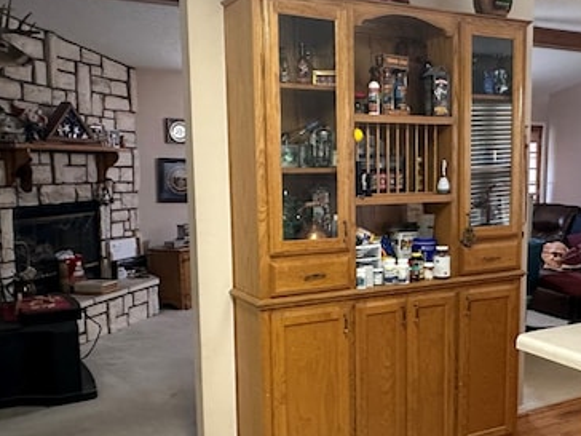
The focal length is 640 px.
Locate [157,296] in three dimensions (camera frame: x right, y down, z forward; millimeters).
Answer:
(-1302, 779, 6490)

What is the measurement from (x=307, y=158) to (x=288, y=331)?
2.35 ft

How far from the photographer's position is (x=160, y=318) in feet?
20.5

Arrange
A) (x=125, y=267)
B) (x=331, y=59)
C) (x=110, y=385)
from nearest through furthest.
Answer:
(x=331, y=59) < (x=110, y=385) < (x=125, y=267)

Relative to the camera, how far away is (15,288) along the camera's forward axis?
197 inches

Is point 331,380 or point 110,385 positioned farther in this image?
point 110,385

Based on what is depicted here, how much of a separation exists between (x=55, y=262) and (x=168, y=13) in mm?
2324

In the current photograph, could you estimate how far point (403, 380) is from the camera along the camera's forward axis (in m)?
2.82

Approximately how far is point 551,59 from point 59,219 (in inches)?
230

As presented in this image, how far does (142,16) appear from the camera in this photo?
5.08 m

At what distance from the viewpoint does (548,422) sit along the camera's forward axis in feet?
11.2

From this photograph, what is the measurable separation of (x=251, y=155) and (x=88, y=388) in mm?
2459

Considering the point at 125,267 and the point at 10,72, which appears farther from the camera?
the point at 125,267

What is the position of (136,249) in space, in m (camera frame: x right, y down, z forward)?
(-1.55, 0.33, 6.71)

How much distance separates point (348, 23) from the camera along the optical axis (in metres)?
2.62

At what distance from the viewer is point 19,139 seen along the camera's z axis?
5.26m

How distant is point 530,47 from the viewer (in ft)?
11.1

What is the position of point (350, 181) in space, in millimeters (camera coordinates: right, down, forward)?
(253, -152, 2676)

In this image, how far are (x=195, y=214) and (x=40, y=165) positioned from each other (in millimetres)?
3266

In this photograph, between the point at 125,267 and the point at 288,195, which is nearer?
the point at 288,195

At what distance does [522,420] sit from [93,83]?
4.66 m

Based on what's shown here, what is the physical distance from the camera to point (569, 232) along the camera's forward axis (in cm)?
758

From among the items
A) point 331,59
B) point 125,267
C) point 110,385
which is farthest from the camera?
point 125,267
